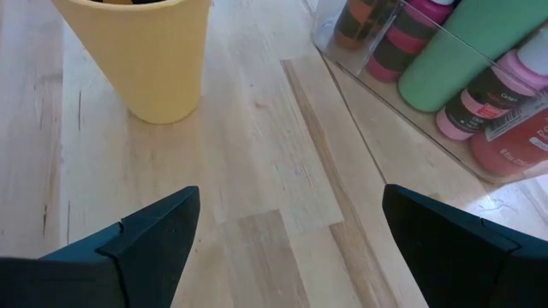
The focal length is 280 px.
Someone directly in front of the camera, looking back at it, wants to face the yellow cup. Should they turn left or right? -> Right
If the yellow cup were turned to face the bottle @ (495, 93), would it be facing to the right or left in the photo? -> Right
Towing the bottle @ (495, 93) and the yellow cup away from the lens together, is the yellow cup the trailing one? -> Yes
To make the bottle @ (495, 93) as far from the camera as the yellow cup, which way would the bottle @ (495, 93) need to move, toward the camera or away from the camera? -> Toward the camera
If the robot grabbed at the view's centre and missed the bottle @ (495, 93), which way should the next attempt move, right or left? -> Right
